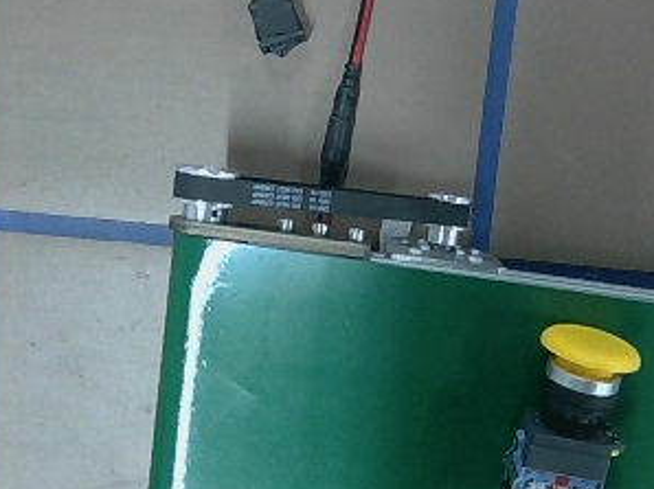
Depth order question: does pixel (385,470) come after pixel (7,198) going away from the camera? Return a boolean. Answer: false
